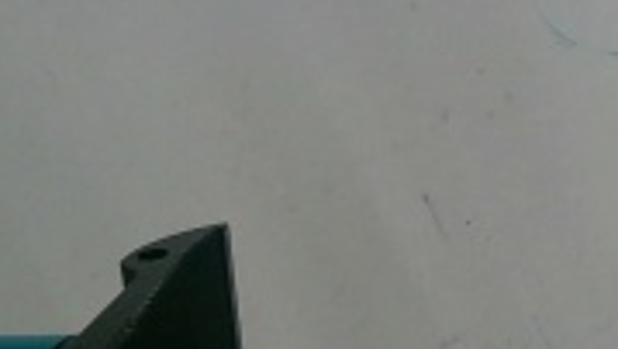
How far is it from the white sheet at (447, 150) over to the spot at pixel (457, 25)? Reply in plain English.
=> The white sheet at (447, 150) and the spot at pixel (457, 25) sit about 41 millimetres from each other.
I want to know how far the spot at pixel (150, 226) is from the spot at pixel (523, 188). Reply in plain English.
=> The vector from the spot at pixel (150, 226) to the spot at pixel (523, 188) has a length of 115 millimetres.
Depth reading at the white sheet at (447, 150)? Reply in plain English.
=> From where the picture was taken, the white sheet at (447, 150) is about 237 millimetres away.
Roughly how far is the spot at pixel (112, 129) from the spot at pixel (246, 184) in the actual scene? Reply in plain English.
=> In the real scene, the spot at pixel (112, 129) and the spot at pixel (246, 184) are separated by 42 millimetres, point to point.
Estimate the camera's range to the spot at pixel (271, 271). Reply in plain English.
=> Relative to the camera, the spot at pixel (271, 271) sits at a depth of 230 millimetres.
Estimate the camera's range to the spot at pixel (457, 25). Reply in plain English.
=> The spot at pixel (457, 25) has a depth from the camera of 243 millimetres.
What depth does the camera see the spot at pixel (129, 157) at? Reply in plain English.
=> The distance between the lens and the spot at pixel (129, 157) is 234 millimetres.
